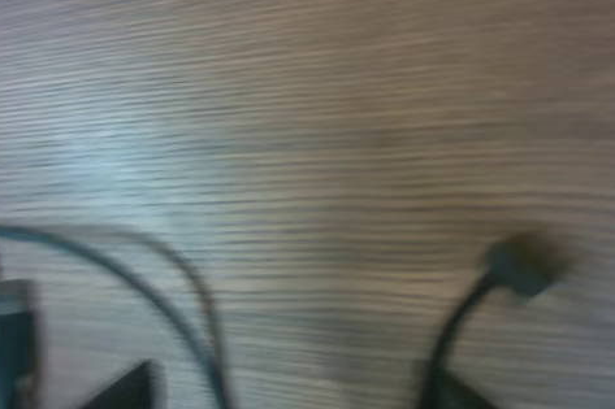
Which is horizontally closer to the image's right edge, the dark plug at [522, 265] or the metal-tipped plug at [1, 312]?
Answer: the dark plug
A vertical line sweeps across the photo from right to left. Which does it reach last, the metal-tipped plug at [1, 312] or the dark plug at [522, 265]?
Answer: the metal-tipped plug
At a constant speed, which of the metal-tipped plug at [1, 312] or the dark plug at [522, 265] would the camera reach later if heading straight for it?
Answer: the metal-tipped plug
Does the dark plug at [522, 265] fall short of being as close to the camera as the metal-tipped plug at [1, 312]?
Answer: no
